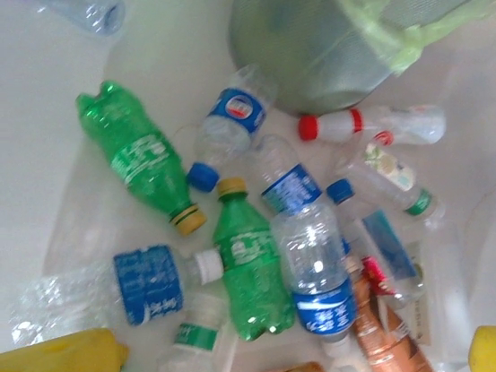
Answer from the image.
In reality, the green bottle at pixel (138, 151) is 0.053 meters wide.
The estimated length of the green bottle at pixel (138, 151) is 0.152 meters.
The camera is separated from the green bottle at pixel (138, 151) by 0.315 meters.
